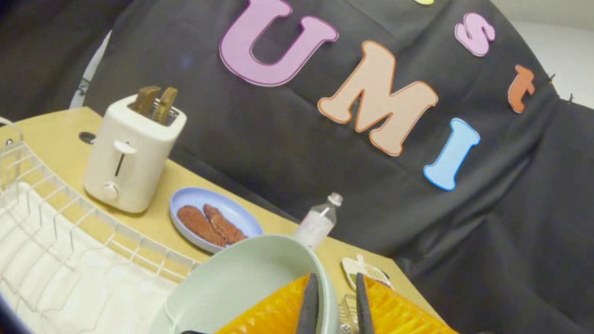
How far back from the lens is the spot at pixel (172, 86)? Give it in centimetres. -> 71.0 centimetres
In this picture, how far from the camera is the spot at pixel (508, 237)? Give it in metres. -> 0.820 metres
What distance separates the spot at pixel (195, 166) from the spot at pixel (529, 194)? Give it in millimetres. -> 1389 millimetres
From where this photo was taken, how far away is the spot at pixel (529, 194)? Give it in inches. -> 33.3 inches
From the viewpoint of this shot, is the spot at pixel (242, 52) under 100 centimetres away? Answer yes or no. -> yes
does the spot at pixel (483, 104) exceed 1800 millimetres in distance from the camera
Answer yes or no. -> no
